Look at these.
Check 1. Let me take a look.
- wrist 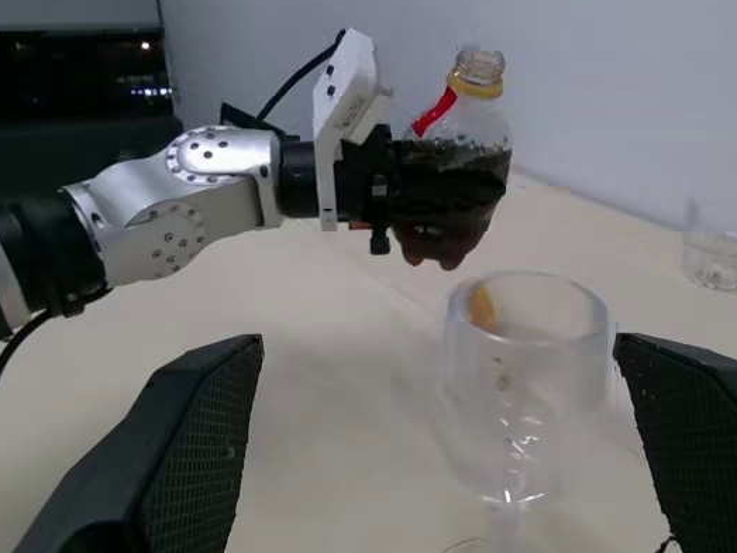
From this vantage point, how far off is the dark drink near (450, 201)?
About 13.8 inches.
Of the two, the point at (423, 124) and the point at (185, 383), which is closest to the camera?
The point at (185, 383).
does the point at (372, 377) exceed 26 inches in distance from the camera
No.
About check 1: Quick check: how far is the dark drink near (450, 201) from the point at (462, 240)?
About 1.4 inches.
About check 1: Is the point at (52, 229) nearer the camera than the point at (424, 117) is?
Yes.
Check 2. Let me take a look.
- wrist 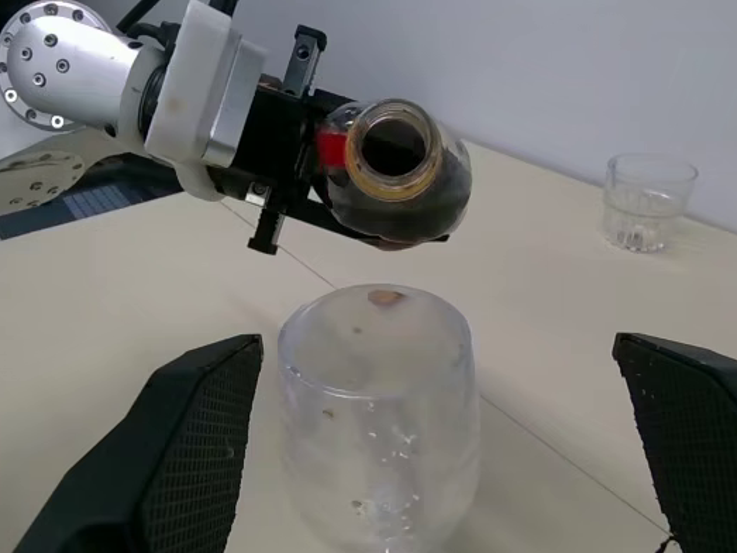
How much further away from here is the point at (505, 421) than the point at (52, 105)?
About 5.6 inches.
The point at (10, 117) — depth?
About 9.6 inches.
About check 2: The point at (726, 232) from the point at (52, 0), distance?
About 26.2 inches.
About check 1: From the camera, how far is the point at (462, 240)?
About 14.7 inches.
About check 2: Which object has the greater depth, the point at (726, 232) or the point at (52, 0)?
The point at (726, 232).
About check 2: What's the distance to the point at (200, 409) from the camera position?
About 2.9 inches.
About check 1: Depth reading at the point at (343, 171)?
About 13.0 inches.
